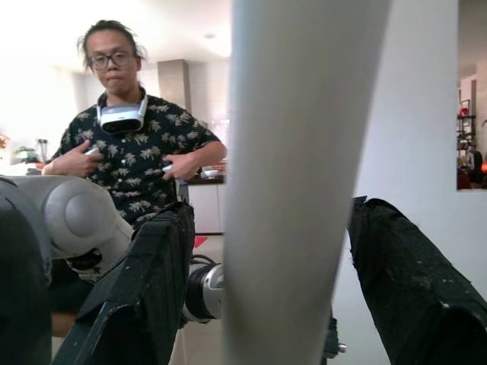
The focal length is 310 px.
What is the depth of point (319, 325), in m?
0.085
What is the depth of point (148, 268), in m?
0.067
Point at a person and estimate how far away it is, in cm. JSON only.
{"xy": [128, 144], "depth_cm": 99.8}
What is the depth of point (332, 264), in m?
0.081
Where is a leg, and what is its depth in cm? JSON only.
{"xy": [301, 182], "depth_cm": 7.1}
